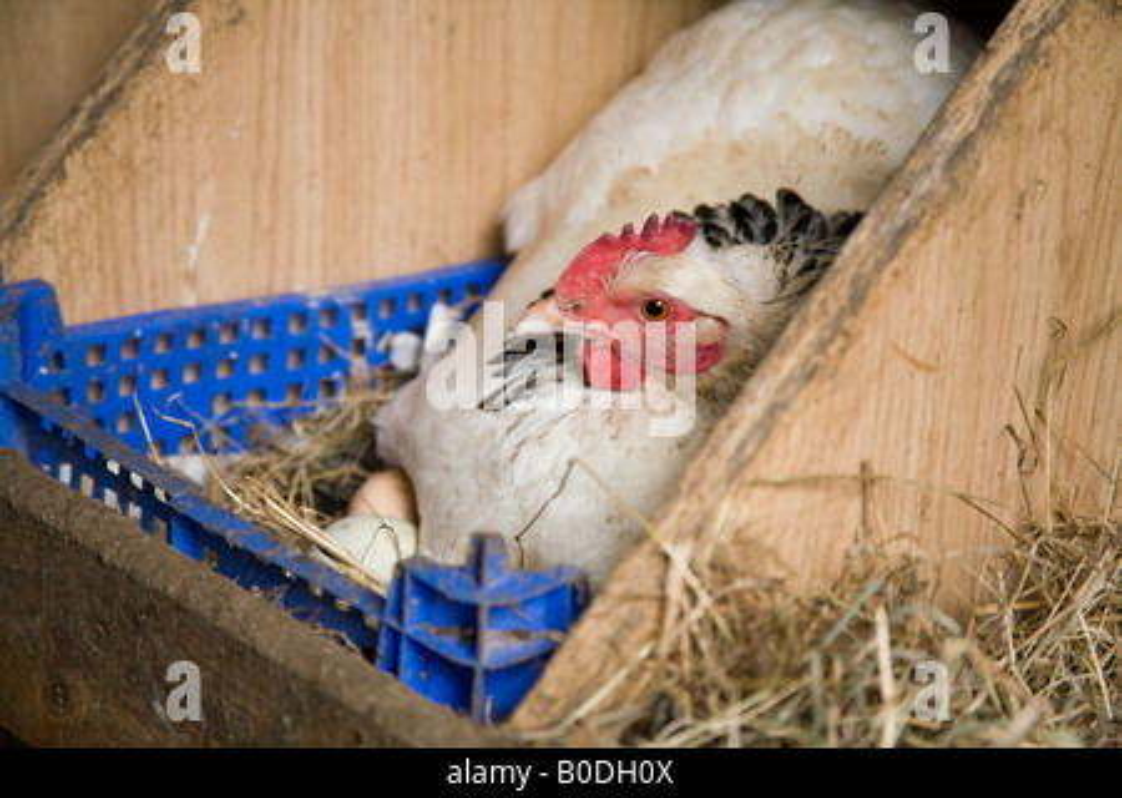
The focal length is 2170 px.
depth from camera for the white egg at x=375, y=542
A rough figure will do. 104 centimetres
